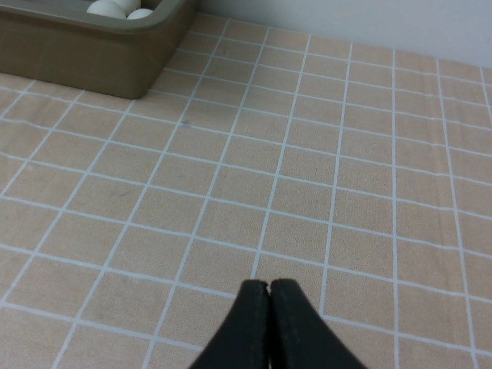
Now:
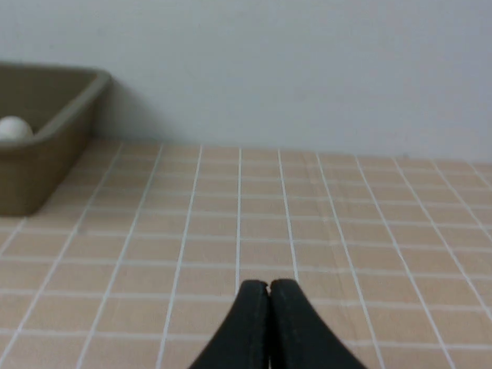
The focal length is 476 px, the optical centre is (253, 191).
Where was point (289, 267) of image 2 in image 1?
[388, 197]
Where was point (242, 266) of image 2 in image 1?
[339, 188]
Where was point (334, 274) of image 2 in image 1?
[435, 212]
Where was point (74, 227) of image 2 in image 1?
[179, 118]
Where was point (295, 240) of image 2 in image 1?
[399, 166]
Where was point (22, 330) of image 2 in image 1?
[131, 221]
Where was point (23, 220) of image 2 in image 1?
[131, 103]
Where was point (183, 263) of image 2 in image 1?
[281, 175]
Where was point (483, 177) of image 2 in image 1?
out of view
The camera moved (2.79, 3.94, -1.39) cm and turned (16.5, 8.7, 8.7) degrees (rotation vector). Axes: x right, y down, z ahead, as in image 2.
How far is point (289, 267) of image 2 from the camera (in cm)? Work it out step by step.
Match in image 1: (388, 197)
Lens distortion: small
With the camera's turn undone = (388, 197) rotated by (-16.5, -8.7, -8.7) degrees = (326, 320)
Parallax in y = 320 - 267 = 53 px
Pixels from centre = 320 - 191 = 129 px
Depth = (focal length × move down - pixels from centre × move ahead) / parallax = (476 × 3.94 - 129 × (-1.39)) / 53 = (1875.44 - (-179.31)) / 53 = 2054.75 / 53 = 38.8 cm
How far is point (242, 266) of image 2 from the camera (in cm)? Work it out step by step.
Match in image 1: (339, 188)
Lens distortion: small
With the camera's turn undone = (339, 188) rotated by (-16.5, -8.7, -8.7) degrees = (277, 319)
Parallax in y = 319 - 266 = 53 px
Pixels from centre = 319 - 191 = 128 px
Depth = (focal length × move down - pixels from centre × move ahead) / parallax = (476 × 3.94 - 128 × (-1.39)) / 53 = (1875.44 - (-177.92)) / 53 = 2053.36 / 53 = 38.7 cm
